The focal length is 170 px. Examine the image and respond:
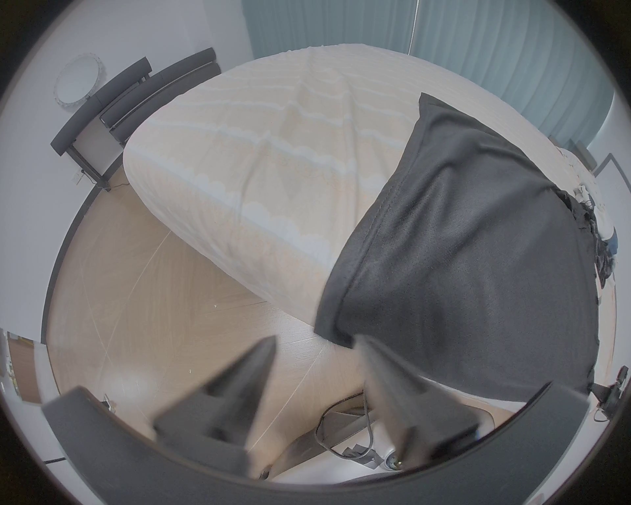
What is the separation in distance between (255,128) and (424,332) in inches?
10.20

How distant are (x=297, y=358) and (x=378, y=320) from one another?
452 mm

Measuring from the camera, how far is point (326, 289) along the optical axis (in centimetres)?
11.3

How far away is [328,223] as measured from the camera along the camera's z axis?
12.1 centimetres

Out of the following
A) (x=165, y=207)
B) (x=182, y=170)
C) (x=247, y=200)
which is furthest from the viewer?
(x=165, y=207)

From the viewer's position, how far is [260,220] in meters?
0.13

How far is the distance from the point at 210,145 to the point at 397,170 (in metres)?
0.21

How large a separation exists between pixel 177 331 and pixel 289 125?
70.5 centimetres

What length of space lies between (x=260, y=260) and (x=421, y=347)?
5.29 inches

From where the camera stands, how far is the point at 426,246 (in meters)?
0.11

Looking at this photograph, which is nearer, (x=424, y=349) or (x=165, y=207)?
(x=424, y=349)

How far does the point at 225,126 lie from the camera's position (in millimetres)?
178

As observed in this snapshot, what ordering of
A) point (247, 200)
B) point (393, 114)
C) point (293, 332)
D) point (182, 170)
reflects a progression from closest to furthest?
point (247, 200) < point (182, 170) < point (393, 114) < point (293, 332)

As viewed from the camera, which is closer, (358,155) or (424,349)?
(424,349)

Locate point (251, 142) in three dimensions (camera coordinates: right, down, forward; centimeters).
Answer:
(-6.8, -12.0, 15.9)

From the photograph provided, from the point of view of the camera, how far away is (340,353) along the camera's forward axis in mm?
453

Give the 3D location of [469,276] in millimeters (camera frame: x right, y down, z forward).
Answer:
(112, 18, 96)

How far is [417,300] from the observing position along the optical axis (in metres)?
0.10

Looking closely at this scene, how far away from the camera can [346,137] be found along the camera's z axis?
15.4cm

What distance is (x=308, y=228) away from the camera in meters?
0.12

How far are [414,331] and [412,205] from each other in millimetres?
90

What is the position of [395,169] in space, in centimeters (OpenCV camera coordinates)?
(7.4, -7.6, 13.8)

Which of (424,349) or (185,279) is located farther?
(185,279)
